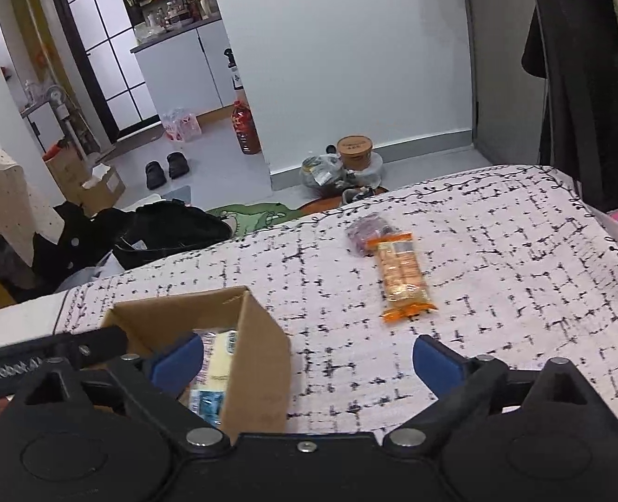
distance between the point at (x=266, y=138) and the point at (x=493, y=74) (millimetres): 961
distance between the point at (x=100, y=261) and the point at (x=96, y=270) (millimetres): 59
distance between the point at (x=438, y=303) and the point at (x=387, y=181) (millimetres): 1092
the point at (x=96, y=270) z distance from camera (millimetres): 1110
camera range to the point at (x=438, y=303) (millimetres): 316
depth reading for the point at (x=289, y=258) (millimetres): 414
